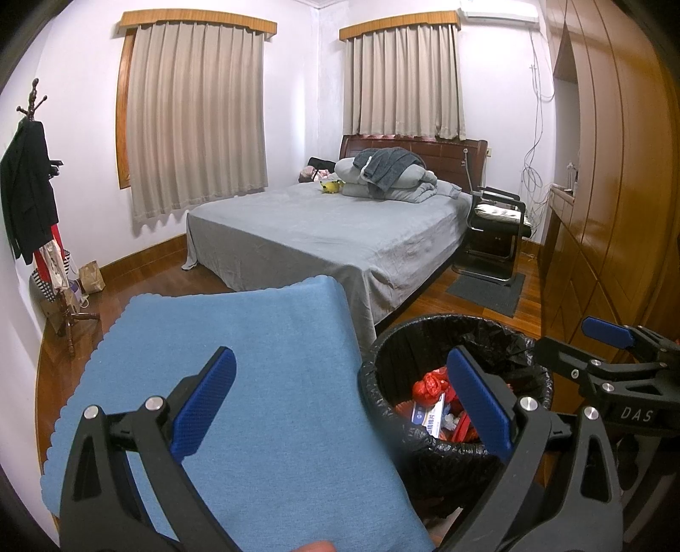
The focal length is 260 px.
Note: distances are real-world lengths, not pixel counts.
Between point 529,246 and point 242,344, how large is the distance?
2.739 metres

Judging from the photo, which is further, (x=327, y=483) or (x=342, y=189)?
(x=342, y=189)

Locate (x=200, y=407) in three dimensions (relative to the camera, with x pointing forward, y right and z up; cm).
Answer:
(7.8, -5.2, -4.8)

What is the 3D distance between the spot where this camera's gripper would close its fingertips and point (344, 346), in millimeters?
352

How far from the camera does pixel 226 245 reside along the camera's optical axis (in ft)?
5.015

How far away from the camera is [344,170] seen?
202.3 cm

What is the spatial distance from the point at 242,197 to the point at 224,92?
127.8 cm

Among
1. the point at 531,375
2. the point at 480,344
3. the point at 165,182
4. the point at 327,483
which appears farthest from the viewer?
the point at 165,182

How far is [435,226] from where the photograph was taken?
1482mm

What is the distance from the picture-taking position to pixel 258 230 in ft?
4.292

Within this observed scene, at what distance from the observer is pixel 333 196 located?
207.3cm

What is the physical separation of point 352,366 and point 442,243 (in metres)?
1.380

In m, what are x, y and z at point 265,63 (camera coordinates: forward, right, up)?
(2.213, -0.912, 2.567)

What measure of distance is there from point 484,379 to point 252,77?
3232 mm

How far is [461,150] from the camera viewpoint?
7.278 ft

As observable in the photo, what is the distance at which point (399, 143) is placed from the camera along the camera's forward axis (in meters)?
2.614

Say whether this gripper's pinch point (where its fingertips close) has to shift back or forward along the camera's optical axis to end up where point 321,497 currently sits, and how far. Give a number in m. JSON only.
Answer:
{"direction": "forward", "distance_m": 0.093}

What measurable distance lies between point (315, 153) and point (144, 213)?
2405 millimetres

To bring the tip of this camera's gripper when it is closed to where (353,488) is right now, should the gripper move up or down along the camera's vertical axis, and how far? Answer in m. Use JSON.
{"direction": "down", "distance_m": 0.213}

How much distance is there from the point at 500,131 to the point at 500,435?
282.8cm

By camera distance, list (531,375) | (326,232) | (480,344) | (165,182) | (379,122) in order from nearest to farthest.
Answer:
1. (531,375)
2. (480,344)
3. (326,232)
4. (165,182)
5. (379,122)

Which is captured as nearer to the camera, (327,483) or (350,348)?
(327,483)

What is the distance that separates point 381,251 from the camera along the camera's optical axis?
103.7 centimetres

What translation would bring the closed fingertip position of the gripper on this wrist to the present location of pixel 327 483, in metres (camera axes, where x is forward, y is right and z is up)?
(0.111, -0.017, -0.211)

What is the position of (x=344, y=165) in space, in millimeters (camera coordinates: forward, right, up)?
(2024, 16, 939)

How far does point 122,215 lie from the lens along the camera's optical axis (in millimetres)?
1697

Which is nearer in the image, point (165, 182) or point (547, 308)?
point (547, 308)
